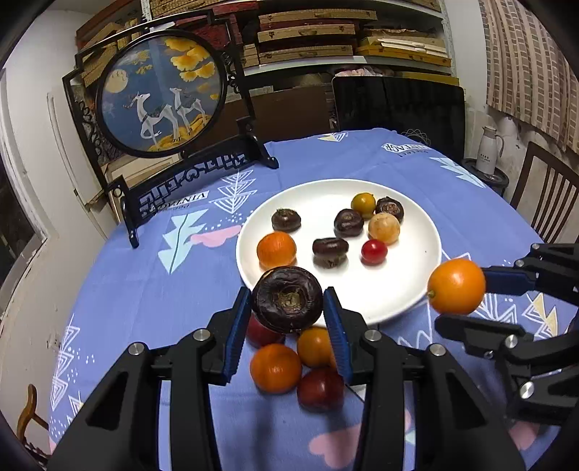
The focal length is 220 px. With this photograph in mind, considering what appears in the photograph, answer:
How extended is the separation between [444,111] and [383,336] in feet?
5.146

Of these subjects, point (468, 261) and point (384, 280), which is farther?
point (384, 280)

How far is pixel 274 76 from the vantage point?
3.331 feet

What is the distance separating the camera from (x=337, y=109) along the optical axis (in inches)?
40.45

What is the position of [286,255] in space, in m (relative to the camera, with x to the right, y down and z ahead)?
(0.000, 0.019, 0.246)

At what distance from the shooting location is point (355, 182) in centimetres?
34.3

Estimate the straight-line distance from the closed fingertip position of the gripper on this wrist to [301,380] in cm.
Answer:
8.0

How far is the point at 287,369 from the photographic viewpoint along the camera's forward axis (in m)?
0.154

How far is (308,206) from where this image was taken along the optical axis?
0.350m

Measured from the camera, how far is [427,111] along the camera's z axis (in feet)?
3.239

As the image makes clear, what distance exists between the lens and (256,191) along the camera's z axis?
1.481 ft

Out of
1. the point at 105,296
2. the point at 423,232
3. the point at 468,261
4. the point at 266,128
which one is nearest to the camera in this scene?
the point at 468,261

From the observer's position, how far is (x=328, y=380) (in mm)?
142

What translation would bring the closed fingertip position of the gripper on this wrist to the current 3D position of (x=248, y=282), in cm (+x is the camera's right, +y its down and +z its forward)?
(-3.9, 1.0, 9.3)

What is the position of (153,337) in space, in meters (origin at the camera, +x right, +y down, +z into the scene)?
(-0.167, 0.124, 0.223)

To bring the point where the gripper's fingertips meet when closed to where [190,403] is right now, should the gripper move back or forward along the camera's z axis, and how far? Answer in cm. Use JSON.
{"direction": "back", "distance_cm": 8.6}

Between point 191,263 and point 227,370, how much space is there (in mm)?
279

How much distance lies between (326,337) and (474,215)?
1.075ft

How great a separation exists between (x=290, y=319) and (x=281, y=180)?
39.4 cm

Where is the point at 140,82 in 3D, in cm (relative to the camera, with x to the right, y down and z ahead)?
(-30.4, -32.4, 30.0)

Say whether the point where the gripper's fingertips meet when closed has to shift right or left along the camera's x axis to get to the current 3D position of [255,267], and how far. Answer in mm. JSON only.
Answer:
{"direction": "left", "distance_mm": 37}

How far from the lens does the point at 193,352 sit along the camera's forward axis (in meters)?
0.066

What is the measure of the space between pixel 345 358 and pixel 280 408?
134mm

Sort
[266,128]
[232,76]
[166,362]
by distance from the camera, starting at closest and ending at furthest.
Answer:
[166,362], [232,76], [266,128]

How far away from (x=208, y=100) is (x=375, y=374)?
544 mm

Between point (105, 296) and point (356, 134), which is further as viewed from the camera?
point (356, 134)

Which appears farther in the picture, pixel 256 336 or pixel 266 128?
pixel 266 128
